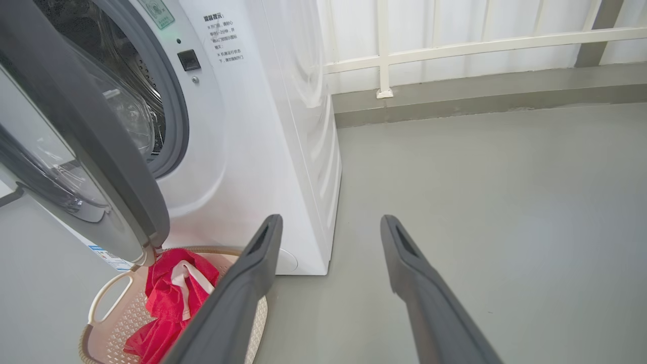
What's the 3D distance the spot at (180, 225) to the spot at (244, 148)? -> 25.0 centimeters
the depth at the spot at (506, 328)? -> 42.8 centimeters
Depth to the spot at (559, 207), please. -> 61.0 centimeters
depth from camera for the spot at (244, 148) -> 35.4 centimeters
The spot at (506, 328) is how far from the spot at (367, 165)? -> 63.2 centimeters
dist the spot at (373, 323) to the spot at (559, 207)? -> 56.3 centimeters
